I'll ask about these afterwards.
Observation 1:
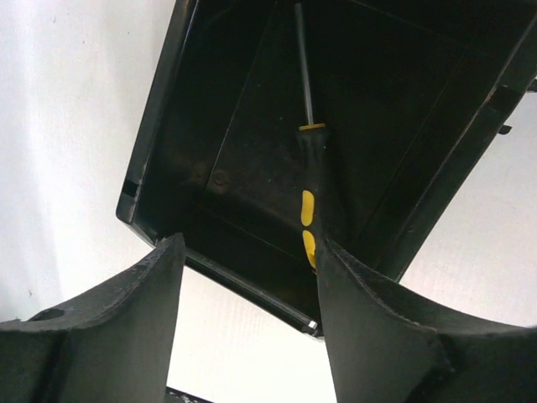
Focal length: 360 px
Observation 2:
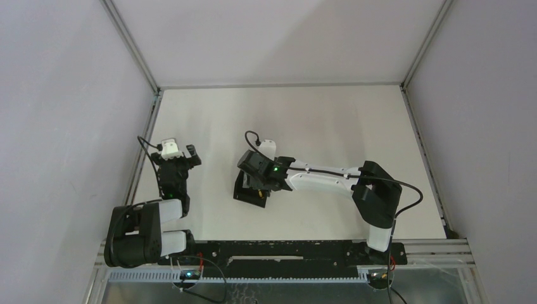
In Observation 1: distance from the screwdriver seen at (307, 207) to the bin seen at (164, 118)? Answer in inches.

3.4 inches

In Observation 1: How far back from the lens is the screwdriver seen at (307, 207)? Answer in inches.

7.8 inches

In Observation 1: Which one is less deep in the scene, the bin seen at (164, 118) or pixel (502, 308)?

the bin seen at (164, 118)

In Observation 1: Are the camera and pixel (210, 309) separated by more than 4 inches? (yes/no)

yes

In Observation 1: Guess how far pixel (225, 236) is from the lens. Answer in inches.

8.6 inches

